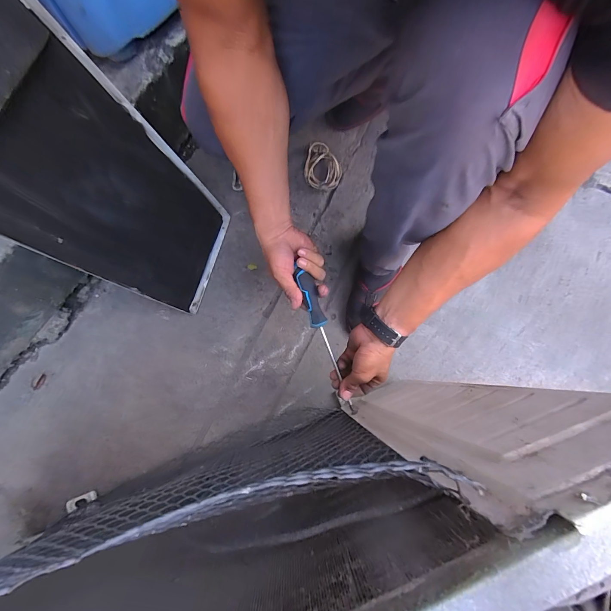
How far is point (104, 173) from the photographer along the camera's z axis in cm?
45.3

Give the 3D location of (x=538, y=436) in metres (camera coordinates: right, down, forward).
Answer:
(0.144, 0.081, 0.194)

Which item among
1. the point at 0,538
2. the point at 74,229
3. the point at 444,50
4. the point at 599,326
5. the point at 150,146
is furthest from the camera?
the point at 599,326

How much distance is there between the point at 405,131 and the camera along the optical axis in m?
0.27

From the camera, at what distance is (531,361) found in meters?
0.68

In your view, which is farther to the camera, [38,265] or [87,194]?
[38,265]

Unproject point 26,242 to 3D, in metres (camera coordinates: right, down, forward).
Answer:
(-0.336, -0.076, 0.379)

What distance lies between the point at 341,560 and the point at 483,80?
0.31 meters

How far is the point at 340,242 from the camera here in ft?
2.35

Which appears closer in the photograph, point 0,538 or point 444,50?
point 444,50

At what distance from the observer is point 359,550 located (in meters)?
0.18

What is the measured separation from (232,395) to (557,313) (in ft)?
2.32

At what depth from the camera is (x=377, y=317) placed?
458mm

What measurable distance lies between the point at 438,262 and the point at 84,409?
71.7 cm

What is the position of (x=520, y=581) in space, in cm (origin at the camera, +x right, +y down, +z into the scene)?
(8.3, 10.7, 12.2)

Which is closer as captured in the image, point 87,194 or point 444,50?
point 444,50

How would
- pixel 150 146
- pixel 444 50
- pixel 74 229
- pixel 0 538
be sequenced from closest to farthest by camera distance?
pixel 444 50 < pixel 74 229 < pixel 150 146 < pixel 0 538

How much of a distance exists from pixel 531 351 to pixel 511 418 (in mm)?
552

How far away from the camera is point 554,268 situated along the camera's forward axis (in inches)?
25.98

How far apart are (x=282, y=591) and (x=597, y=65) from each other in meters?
0.37

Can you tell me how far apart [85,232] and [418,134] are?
443 mm

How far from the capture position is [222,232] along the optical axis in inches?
28.23

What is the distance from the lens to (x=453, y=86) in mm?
218
